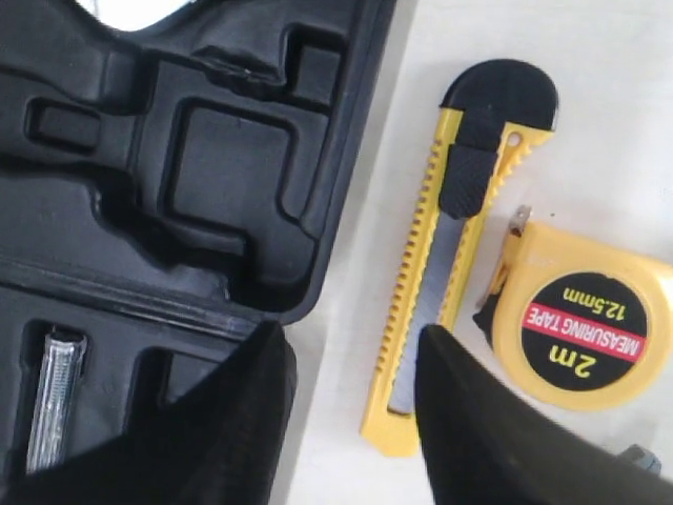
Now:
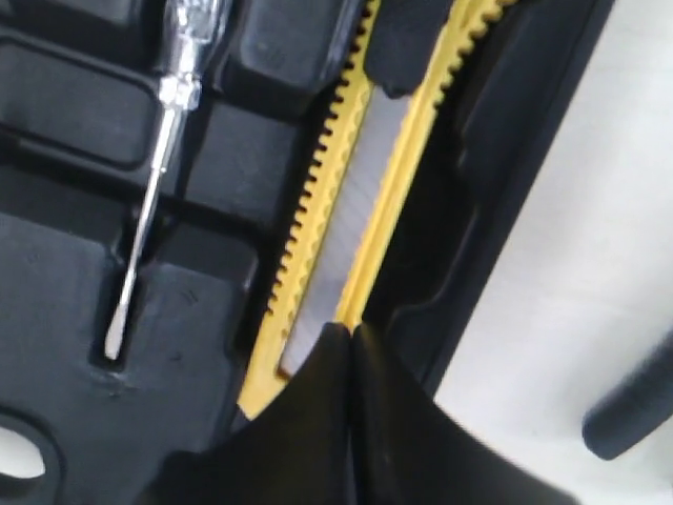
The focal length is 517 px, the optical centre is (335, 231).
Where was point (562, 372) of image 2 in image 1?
out of view
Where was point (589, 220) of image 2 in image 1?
out of view
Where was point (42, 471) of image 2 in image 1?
out of view
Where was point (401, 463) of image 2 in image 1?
on the gripper
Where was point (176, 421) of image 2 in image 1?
out of view
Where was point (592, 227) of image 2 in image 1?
out of view
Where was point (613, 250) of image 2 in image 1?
out of view
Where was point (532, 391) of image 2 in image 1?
out of view
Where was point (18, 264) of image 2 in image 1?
out of view
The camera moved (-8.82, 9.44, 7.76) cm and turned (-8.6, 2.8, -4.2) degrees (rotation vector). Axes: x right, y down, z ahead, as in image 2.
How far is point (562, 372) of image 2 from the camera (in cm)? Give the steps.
In image 1: out of view, so can't triangulate
Estimated depth ~ 16.0 cm
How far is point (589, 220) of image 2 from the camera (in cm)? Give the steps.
In image 1: out of view, so can't triangulate
Estimated depth ~ 14.6 cm
